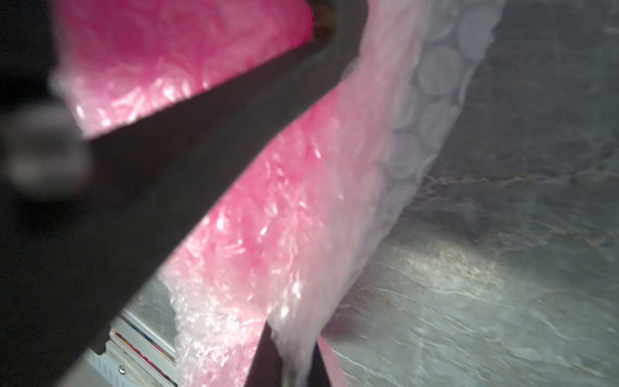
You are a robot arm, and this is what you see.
the point at 154,358 depth value (cm) = 25.5
estimated depth of the point at 602,32 (cm) = 8.6
the point at 600,281 depth value (cm) = 10.6
the point at 316,383-the point at 505,42 closer to camera = point at 316,383
distance from camera to the point at 459,133 (cm) = 10.7
3D dist the point at 602,32 to the point at 496,50 (cm) = 2.5
